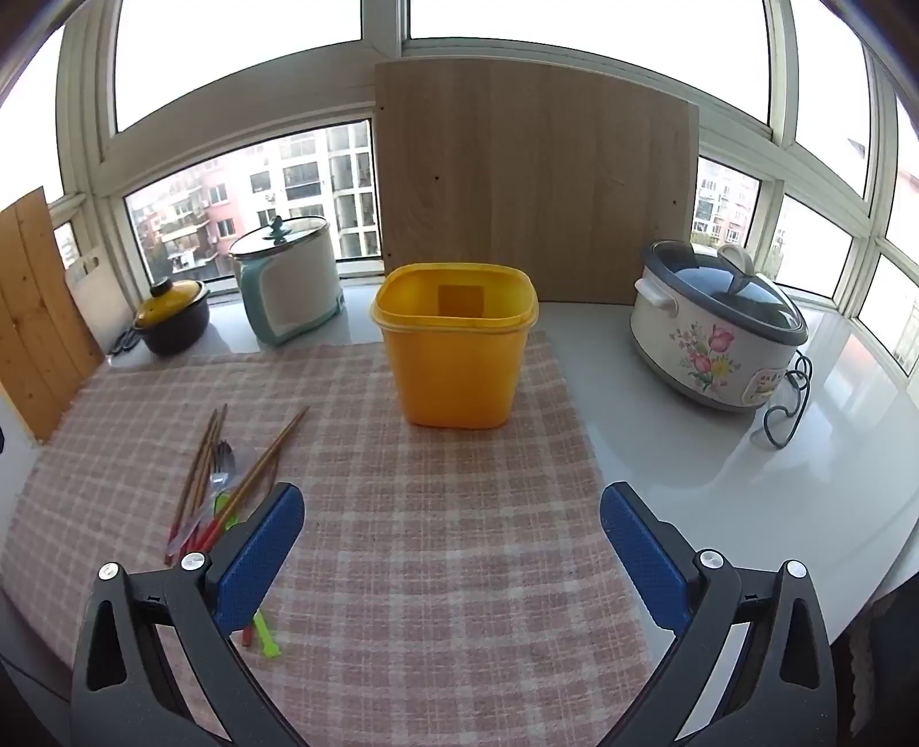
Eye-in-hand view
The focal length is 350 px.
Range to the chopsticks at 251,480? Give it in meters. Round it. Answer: 0.31 m
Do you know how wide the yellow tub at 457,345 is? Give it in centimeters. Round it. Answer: 12 cm
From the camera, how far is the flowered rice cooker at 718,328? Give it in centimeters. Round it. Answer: 31 cm
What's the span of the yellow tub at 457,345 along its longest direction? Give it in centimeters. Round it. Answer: 17 cm
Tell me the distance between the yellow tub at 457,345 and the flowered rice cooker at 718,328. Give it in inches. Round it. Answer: 12 in
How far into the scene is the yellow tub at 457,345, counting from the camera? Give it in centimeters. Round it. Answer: 29 cm
